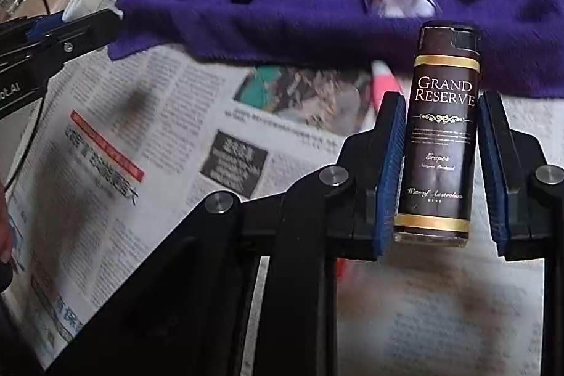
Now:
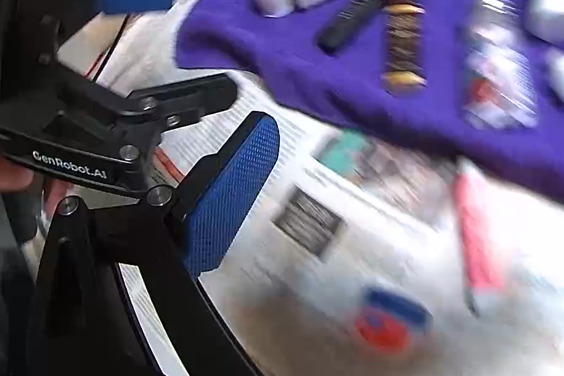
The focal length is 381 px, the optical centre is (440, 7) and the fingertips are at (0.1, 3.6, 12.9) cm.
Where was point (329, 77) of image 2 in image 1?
[235, 11]
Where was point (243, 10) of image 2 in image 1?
out of view
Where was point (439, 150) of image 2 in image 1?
[351, 61]
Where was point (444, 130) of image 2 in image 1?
[344, 30]
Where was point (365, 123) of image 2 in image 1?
[274, 48]
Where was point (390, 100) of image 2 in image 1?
[289, 12]
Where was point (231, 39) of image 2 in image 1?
[152, 11]
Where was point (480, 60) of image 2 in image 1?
out of view
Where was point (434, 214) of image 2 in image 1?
[355, 127]
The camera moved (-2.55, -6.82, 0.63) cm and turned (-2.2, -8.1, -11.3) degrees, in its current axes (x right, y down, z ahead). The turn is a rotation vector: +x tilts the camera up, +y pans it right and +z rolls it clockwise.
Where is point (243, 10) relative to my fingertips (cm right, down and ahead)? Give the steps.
Match in image 1: out of view, so can't triangulate
Depth ≈ 28.0 cm
Right of the camera ≈ -16.0 cm
Down from the camera ≈ 0.3 cm
From the fingertips = (right, down, depth) − fingertips = (-16.0, 0.3, 28.0) − (0.1, 3.6, 12.9) = (-16.1, -3.3, 15.1) cm
If I closed now, would that point be between the fingertips? no
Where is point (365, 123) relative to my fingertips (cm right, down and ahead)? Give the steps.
Match in image 1: (274, 48)
Lens distortion: large, but it has little effect on this depth
Without the rotation = (274, 48) rotated by (2.2, 8.1, 11.3) degrees = (332, 5)
Shift in y = 5 − 123 = -118 px
Pixels from centre = 5 − 7 = -2 px
Depth = (focal length × move down − pixels from centre × move ahead) / shift = (381 × (-6.82) − (-2) × 0.63) / (-118) = (-2598.42 − (-1.26)) / (-118) = -2597.16 / (-118) = 22.0 cm
Right of the camera ≈ -4.5 cm
Down from the camera ≈ 7.0 cm
From the fingertips = (right, down, depth) − fingertips = (-4.5, 7.0, 22.0) − (0.1, 3.6, 12.9) = (-4.6, 3.4, 9.1) cm
If I closed now, would that point be between the fingertips? no
